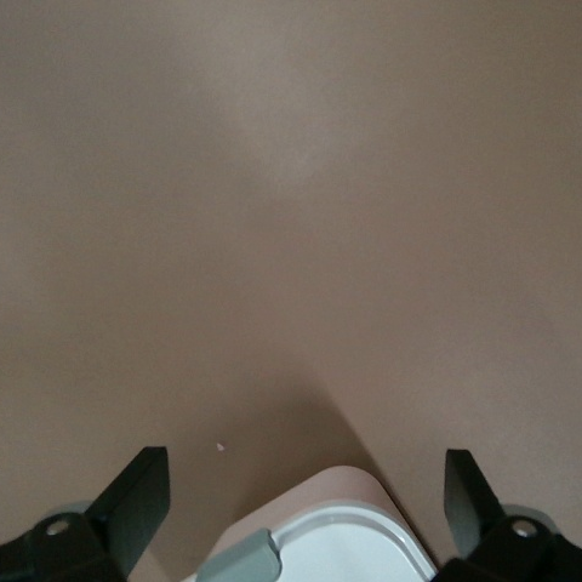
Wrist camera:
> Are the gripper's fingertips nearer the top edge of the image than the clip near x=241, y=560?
yep
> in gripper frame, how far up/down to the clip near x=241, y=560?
down 5.6 inches
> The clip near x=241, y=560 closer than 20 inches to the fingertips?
yep
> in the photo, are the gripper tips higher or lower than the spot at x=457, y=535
higher
